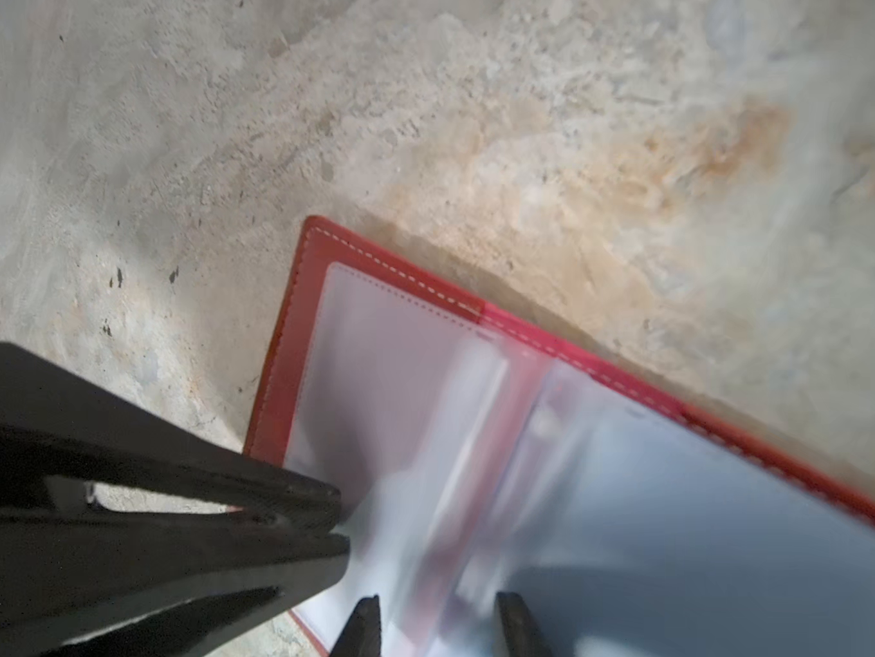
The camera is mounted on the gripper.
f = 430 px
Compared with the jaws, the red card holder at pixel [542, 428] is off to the right.
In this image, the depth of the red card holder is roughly 3.7 inches.
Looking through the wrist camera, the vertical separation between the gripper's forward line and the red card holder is 1.4 inches up.
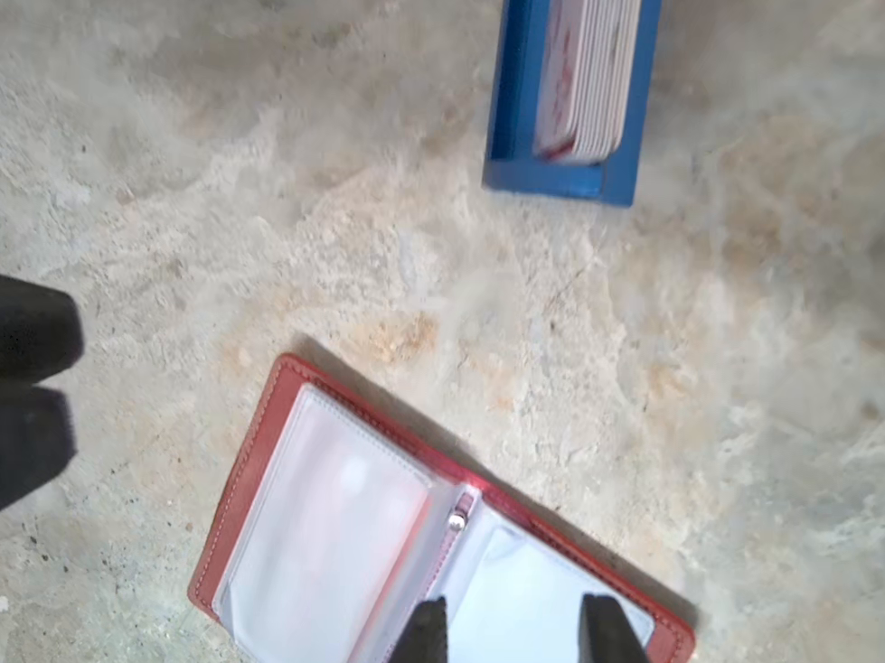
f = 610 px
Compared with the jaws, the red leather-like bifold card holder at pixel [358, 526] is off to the left.
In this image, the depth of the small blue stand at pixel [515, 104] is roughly 6.9 inches.
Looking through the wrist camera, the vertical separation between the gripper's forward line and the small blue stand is 2.1 inches up.
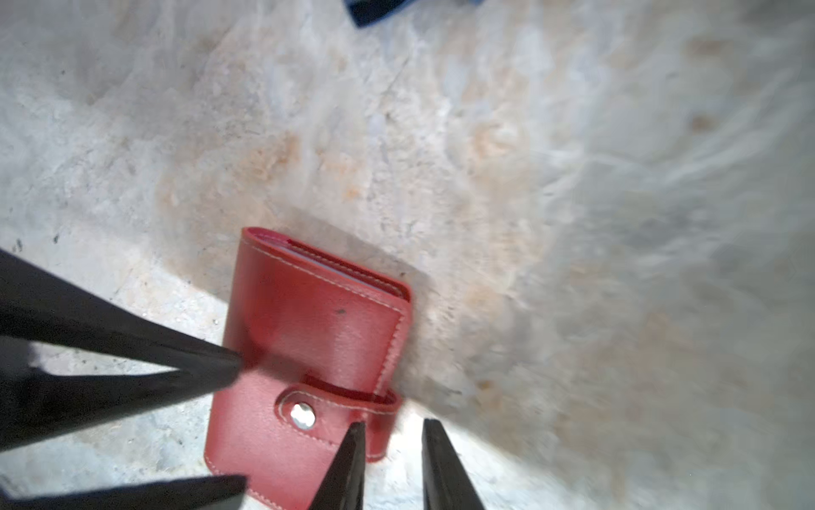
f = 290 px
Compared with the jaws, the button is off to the left.
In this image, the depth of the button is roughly 4.3 inches.
